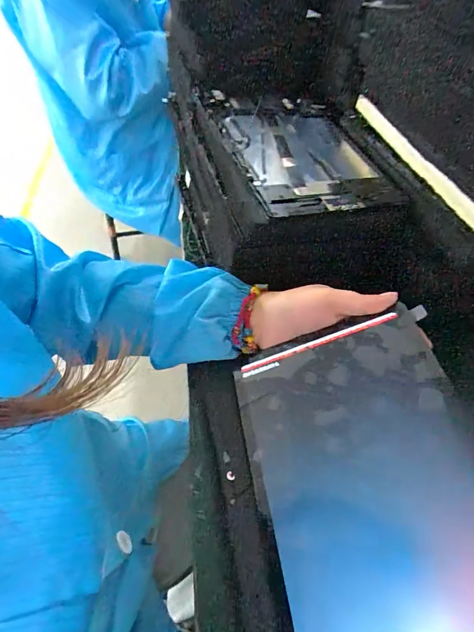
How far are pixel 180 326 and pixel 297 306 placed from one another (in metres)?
0.102

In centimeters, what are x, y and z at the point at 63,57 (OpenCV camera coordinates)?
(-33.2, -49.5, 69.7)

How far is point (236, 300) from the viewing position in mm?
315

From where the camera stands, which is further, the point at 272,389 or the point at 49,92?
the point at 49,92

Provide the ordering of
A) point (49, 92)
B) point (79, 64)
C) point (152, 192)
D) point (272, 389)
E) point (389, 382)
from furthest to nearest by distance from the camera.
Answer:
point (152, 192) > point (49, 92) > point (79, 64) > point (272, 389) > point (389, 382)

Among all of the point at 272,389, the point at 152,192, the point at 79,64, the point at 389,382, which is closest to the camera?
the point at 389,382

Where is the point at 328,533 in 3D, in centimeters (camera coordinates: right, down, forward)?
(6.1, 14.6, 24.3)

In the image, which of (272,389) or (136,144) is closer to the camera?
(272,389)

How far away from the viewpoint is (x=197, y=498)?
0.909 feet

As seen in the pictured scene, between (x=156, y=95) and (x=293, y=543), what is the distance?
768 millimetres

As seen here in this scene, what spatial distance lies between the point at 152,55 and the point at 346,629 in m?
0.832

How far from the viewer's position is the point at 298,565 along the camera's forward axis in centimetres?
23.6

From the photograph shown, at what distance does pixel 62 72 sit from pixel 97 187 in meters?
0.312

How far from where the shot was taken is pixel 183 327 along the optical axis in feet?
1.037

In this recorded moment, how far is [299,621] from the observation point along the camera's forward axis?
216 millimetres

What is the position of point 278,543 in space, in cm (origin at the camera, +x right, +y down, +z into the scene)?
(2.8, 15.2, 24.3)

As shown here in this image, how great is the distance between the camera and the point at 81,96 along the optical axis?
0.740 meters

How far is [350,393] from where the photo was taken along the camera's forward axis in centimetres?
27.5

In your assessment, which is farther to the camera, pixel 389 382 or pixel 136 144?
pixel 136 144

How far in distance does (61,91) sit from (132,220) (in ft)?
1.163

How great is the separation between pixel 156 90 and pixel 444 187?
60.1 cm

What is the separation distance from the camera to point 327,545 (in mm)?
241

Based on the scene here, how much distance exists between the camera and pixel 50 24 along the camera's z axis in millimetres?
666
